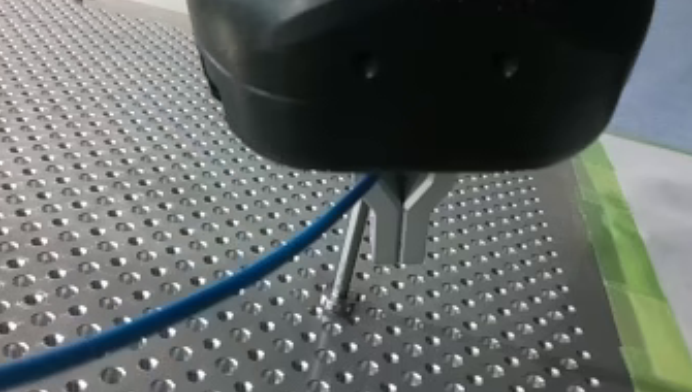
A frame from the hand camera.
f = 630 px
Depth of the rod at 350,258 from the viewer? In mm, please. 301 mm.
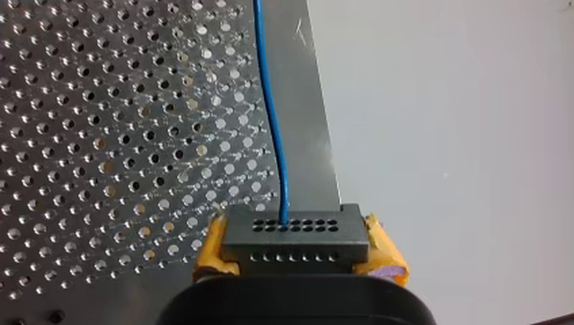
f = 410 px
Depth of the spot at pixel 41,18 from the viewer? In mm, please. 325 mm.
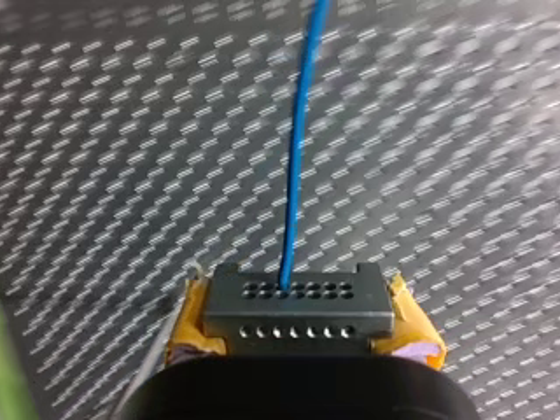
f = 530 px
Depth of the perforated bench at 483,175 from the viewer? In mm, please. 306 mm.
